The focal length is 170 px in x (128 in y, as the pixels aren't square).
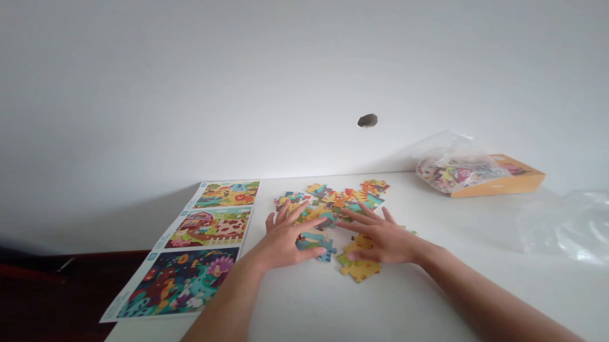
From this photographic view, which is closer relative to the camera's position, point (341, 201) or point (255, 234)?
point (255, 234)

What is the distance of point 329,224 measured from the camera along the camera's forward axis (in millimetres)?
373

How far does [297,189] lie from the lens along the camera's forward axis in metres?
0.48

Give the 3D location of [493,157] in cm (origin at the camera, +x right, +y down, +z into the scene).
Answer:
(51.4, -4.9, 44.1)

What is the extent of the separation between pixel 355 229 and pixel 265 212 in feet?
0.69

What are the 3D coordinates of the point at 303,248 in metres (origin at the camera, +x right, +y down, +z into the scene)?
(-0.001, 0.193, 0.327)

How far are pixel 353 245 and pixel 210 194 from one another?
39.9 cm

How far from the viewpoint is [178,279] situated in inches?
12.12

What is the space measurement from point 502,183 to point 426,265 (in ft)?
1.18

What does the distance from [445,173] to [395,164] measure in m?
0.13

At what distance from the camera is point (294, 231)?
0.994 ft

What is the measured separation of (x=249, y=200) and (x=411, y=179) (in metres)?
0.45

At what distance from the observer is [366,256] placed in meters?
0.28

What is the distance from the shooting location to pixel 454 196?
1.315 ft

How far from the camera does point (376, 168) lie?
1.739 feet

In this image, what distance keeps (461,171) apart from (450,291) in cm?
30.9

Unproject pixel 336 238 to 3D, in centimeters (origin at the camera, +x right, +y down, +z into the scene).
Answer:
(6.4, 18.0, 34.4)

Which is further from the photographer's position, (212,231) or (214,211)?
(214,211)

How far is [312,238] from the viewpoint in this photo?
34.4cm

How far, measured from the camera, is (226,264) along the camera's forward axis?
32.0cm
